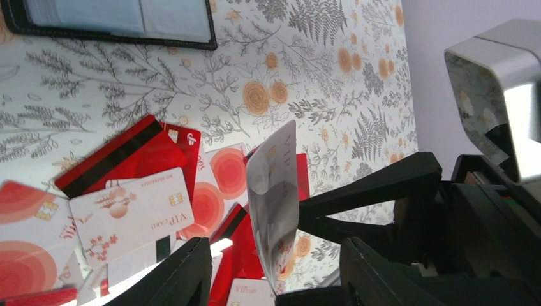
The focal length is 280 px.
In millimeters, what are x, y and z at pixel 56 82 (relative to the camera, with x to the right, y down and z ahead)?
(-151, -49, 191)

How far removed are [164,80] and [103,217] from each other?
0.403 feet

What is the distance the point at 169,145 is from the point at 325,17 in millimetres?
322

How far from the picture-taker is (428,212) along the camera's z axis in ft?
0.47

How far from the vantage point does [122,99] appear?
0.22 metres

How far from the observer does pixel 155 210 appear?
0.23m

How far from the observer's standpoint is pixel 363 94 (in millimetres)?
498

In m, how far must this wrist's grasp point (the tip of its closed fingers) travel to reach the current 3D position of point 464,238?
0.08

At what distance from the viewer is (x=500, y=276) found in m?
0.09

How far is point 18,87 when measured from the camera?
0.583 ft

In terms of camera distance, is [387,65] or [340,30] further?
[387,65]

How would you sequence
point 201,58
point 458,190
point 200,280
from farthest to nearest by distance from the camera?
point 201,58
point 458,190
point 200,280

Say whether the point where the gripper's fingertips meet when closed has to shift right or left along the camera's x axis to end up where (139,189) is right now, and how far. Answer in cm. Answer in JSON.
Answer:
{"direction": "left", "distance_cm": 10.9}

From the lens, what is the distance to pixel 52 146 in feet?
0.62

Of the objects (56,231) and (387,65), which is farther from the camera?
(387,65)

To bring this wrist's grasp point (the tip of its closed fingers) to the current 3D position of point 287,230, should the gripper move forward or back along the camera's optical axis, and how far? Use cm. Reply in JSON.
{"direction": "forward", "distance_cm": 4.8}

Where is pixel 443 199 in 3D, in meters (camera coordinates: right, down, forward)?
(0.089, 0.024, 0.141)

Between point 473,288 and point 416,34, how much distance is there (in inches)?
29.79

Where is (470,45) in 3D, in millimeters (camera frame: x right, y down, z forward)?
(71, -38, 97)

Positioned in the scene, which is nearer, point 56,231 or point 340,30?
point 56,231

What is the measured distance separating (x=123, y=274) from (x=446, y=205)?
226mm

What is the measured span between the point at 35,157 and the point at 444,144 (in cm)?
77.3

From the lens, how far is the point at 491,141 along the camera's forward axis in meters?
0.10

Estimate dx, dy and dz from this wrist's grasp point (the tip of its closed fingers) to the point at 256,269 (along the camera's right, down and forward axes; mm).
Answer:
(-19, 96, 211)

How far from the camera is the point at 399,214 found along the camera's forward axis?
0.15m

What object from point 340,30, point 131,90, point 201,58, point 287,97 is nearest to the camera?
point 131,90

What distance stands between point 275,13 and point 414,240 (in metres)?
0.31
